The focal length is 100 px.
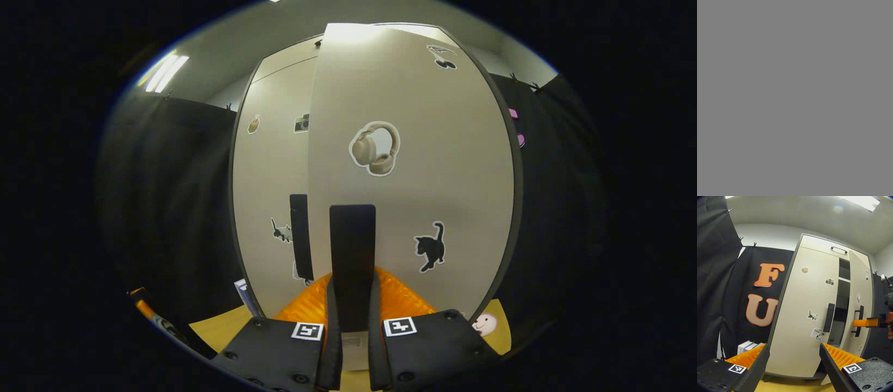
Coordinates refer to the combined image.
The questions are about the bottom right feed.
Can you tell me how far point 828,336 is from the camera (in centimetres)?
42.3

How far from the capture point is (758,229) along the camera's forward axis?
6.867 ft

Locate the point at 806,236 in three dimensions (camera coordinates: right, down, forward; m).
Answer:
(0.081, -0.453, 0.602)

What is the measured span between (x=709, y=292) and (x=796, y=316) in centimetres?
76.4

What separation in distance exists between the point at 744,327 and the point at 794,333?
2.311ft

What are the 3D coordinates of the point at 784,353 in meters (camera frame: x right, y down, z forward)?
(-0.049, 0.299, 0.382)

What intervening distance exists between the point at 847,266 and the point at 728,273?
1082 millimetres

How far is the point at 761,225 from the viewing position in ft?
6.996

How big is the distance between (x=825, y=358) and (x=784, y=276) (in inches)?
37.45

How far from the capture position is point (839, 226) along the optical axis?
1905 mm

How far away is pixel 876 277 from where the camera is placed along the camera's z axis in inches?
39.46

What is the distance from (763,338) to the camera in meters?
0.862

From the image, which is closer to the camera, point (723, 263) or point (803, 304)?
point (803, 304)

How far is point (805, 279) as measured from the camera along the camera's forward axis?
49.2 centimetres

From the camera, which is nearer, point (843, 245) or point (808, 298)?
point (808, 298)

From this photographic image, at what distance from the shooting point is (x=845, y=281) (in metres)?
0.537

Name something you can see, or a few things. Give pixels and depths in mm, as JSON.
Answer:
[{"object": "shoe cabinet", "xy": [814, 242], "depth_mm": 589}]
